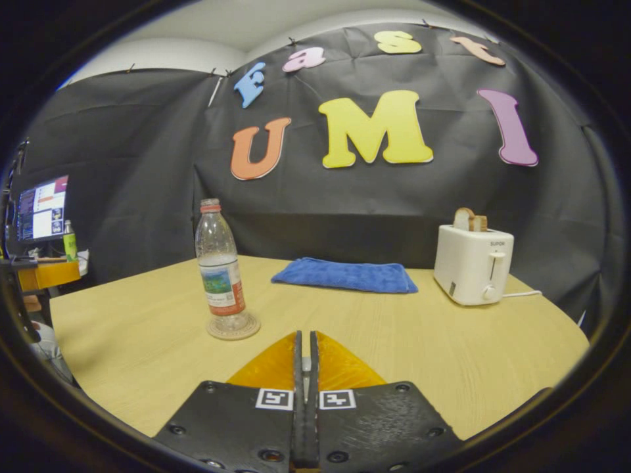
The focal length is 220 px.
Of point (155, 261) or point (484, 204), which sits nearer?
point (484, 204)

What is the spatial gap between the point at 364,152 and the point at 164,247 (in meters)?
1.140

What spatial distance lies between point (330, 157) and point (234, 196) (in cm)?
51.8

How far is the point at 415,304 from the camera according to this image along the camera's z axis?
0.386 meters

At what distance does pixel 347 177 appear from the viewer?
2.298 ft

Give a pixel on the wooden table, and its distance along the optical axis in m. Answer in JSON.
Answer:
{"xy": [413, 341], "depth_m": 0.259}

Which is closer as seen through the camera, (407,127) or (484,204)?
(484,204)

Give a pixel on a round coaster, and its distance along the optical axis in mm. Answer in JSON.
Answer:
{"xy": [233, 327], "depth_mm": 292}

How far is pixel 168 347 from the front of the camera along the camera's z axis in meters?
0.220

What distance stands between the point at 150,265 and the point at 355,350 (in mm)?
1208

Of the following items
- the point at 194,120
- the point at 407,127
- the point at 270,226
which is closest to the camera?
the point at 407,127

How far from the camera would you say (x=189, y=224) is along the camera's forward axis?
1.123 m

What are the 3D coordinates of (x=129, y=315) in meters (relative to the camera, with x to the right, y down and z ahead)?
(-0.387, 0.173, 0.293)

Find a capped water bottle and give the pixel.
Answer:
[220,266]

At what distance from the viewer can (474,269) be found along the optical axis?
12.97 inches

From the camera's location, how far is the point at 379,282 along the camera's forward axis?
49.2 centimetres

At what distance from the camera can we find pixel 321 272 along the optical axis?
0.561 meters

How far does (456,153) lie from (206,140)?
1270mm

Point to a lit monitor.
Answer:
(43, 207)

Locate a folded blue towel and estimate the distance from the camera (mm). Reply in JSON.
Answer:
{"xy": [345, 275], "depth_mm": 537}

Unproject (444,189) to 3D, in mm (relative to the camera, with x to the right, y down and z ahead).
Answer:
(375, -165, 542)

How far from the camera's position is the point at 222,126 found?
1021 mm

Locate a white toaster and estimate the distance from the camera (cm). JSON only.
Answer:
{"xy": [472, 264], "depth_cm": 33.1}
